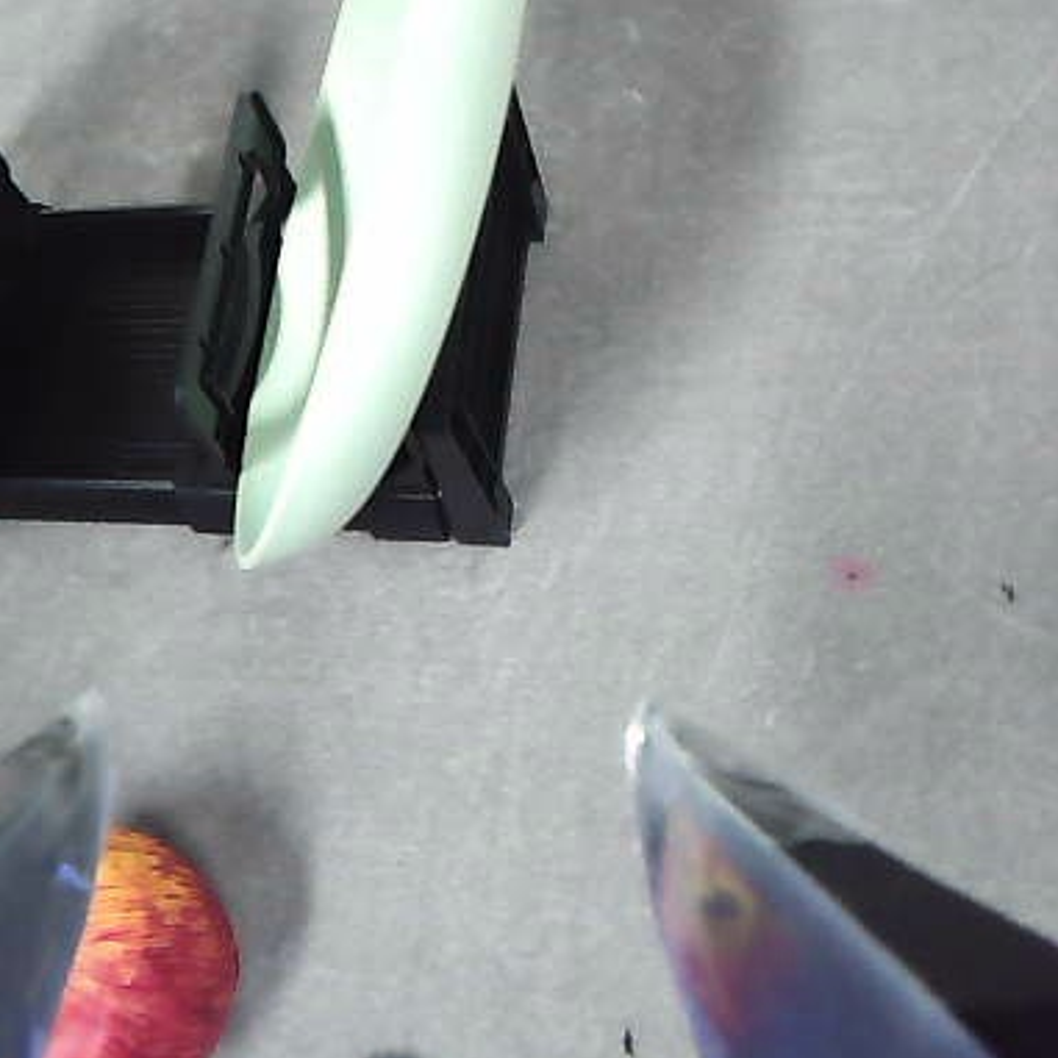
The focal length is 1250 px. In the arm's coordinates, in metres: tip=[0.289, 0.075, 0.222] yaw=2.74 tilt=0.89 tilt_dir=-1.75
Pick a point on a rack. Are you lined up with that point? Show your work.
Rack: at (65, 367)
Where the gripper would land if lowered straight down: (584, 984)
Offset right in the image ≈ -0.161 m
Offset up in the image ≈ 0.202 m
Image right, in the arm's axes = (cos(yaw), sin(yaw)) = (cos(2.74), sin(2.74)) = (-0.920, 0.391)
Image up, in the arm's axes = (-sin(yaw), cos(yaw)) = (-0.391, -0.920)
Move = offset right × image right + offset up × image up = -0.161 × (-0.920, 0.391) + 0.202 × (-0.391, -0.920) = (0.069, -0.249) m
Target = tip + move = (0.289, 0.075) + (0.069, -0.249) = (0.358, -0.174) m
Length of the move = √(0.069² + (-0.249)²) = 0.258 m
Lined up (within 0.02 m)? 0.258 ≥ 0.02, so no
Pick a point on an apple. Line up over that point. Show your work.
Apple: at (129, 981)
Where the gripper would land if lowered straight down: (584, 984)
Offset right in the image ≈ -0.097 m
Offset up in the image ≈ -0.003 m
Image right, in the arm's axes = (cos(yaw), sin(yaw)) = (cos(2.74), sin(2.74)) = (-0.920, 0.391)
Image up, in the arm's axes = (-sin(yaw), cos(yaw)) = (-0.391, -0.920)
Move = offset right × image right + offset up × image up = -0.097 × (-0.920, 0.391) + (-0.003) × (-0.391, -0.920) = (0.090, -0.035) m
Target = tip + move = (0.289, 0.075) + (0.090, -0.035) = (0.379, 0.040) m
Length of the move = √(0.090² + (-0.035)²) = 0.097 m
Lined up before moving (within 0.02 m)? 0.097 ≥ 0.02, so no
